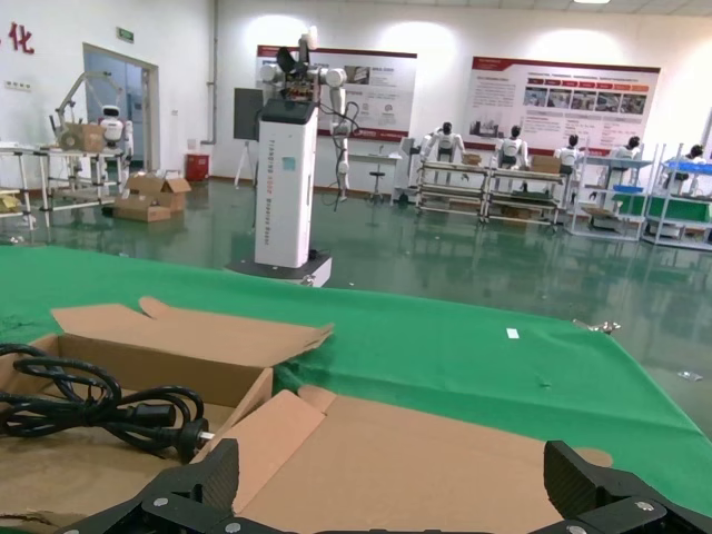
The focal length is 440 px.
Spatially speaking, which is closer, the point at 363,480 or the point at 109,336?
the point at 363,480

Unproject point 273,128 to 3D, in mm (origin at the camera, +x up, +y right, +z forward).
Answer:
(791, -478, 2438)

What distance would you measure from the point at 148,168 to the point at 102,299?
624.1 centimetres

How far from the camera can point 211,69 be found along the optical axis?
673.1 centimetres

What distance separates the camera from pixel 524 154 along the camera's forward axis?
5.723 meters

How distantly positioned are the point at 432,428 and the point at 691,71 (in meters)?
7.189

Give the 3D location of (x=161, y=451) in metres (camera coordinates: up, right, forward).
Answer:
(-0.162, -0.176, 0.386)

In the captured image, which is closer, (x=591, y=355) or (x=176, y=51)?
(x=591, y=355)

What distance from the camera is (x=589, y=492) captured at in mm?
123

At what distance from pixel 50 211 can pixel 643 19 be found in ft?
24.606

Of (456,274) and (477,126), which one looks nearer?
(456,274)

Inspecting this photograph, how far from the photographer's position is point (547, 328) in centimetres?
72.3

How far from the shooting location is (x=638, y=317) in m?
3.092

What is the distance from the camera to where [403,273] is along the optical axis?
3.658m

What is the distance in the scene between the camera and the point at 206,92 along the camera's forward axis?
22.222 feet

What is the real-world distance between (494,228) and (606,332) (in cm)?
500.8

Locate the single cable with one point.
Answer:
(100, 406)

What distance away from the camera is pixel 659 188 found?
5324 mm
